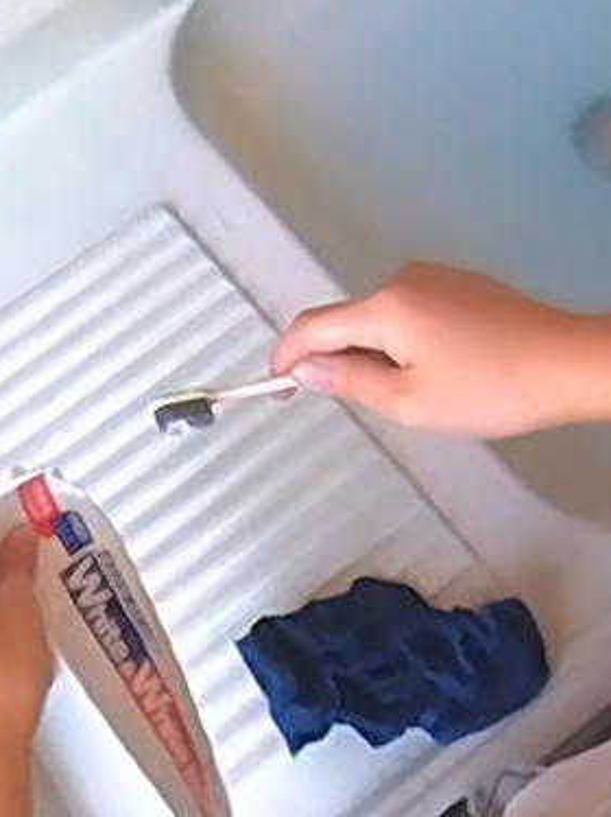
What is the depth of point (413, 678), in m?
0.560
